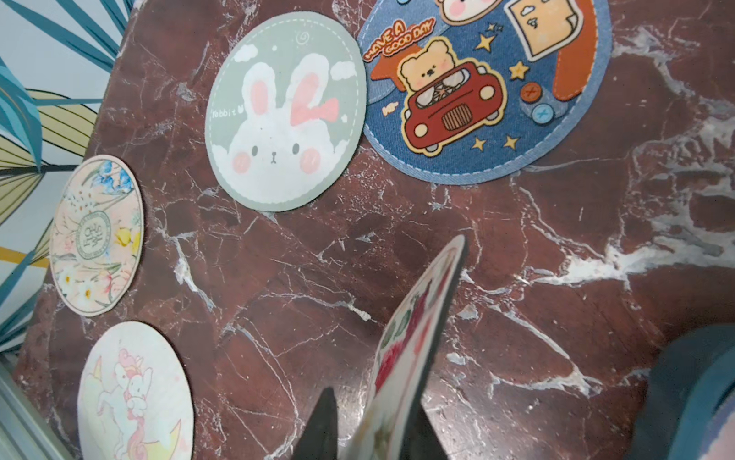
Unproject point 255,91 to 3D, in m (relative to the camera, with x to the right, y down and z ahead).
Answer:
(-0.109, -0.126, 0.299)

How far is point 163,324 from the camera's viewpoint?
322mm

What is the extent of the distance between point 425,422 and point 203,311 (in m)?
0.288

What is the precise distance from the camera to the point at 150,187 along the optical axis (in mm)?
344

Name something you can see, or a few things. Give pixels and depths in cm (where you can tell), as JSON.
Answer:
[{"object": "denim-blue coaster", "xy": [486, 70], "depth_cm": 22.6}, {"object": "floral coaster", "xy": [424, 308]}, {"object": "box", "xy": [676, 374], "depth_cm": 14.3}, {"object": "mint-green coaster", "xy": [286, 111], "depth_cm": 28.5}]

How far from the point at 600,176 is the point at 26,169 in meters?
0.632

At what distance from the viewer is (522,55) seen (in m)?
0.218

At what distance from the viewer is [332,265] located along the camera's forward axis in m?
0.260

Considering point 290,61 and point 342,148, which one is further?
point 290,61

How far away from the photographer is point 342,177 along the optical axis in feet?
0.863

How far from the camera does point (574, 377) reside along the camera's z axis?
0.644ft

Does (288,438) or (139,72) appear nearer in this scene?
(288,438)

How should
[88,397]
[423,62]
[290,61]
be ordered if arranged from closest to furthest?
[423,62] < [290,61] < [88,397]

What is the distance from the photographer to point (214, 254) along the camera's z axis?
0.305 metres

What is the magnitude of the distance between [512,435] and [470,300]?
0.275ft

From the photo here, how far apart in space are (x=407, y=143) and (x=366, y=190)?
0.047 metres

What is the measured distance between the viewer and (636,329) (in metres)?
0.187

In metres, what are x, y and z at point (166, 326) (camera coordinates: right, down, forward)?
(-0.209, 0.093, 0.320)
